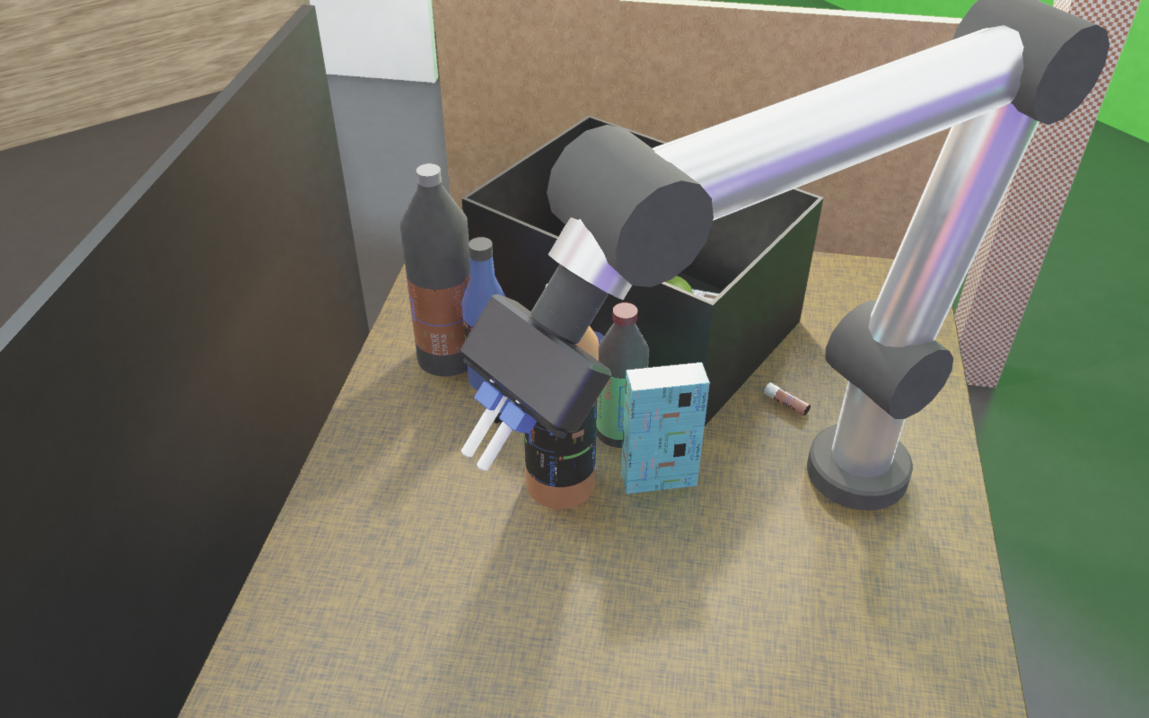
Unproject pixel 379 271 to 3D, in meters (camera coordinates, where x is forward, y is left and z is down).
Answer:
(3.034, 0.580, -0.260)

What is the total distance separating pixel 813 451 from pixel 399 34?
304.4 centimetres

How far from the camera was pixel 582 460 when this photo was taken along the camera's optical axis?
4.032 feet

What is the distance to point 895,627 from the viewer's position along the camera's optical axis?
3.754ft

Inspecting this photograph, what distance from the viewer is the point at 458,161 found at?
6.214 feet

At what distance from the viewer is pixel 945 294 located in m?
1.101

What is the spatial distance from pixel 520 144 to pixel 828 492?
90.0 cm

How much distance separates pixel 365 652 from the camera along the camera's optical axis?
1.117 meters

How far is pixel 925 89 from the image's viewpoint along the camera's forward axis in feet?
2.985

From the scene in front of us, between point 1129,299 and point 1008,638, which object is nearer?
point 1008,638

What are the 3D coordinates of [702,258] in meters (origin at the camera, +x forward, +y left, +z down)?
(1.600, -0.201, -0.157)

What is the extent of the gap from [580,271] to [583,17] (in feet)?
3.200

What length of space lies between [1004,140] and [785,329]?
54.8 centimetres

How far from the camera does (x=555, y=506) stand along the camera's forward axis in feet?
4.171

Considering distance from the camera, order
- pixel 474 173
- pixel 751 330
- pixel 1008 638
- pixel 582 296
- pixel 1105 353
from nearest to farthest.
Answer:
pixel 582 296
pixel 1008 638
pixel 751 330
pixel 474 173
pixel 1105 353

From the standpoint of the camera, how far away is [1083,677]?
202.1 centimetres
